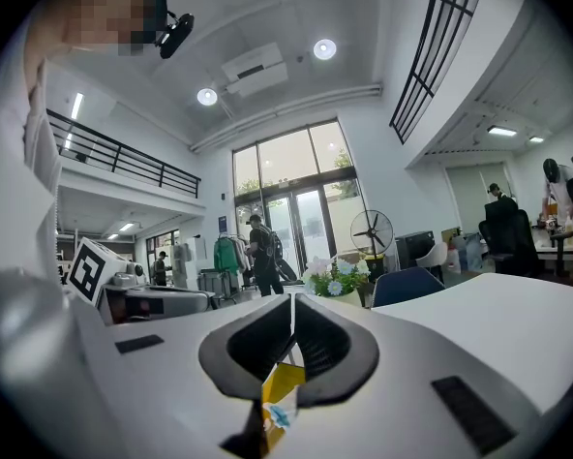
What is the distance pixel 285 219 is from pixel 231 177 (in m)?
2.211

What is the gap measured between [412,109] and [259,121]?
387.7 centimetres

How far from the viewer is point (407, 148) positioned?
237.3cm

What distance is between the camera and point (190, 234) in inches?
176.12

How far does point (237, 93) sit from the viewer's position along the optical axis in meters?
3.230

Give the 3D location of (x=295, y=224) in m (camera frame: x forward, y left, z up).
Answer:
(3.696, -0.232, 0.135)

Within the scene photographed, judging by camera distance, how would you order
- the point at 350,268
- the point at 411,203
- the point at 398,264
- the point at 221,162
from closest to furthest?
1. the point at 350,268
2. the point at 398,264
3. the point at 411,203
4. the point at 221,162

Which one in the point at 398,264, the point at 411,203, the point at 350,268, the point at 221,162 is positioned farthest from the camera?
the point at 221,162

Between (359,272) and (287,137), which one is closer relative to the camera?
(359,272)

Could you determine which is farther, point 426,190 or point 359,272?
point 426,190

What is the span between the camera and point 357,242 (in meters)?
2.402

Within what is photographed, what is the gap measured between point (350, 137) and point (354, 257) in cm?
298.3

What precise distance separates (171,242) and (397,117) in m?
8.085

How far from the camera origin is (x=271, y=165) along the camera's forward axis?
159.67 inches

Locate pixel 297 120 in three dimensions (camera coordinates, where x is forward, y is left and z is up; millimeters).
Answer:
(3678, -295, 3202)

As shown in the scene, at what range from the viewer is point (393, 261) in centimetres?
251.3

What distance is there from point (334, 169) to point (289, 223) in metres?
1.785

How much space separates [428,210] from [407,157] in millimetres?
1313

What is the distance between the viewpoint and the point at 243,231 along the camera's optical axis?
13.727 feet

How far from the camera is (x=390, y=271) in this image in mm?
2516

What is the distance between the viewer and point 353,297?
1.188 feet

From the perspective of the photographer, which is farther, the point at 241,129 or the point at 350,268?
the point at 241,129

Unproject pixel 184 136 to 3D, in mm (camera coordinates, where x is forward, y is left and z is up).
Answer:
(3787, 3413, 3025)
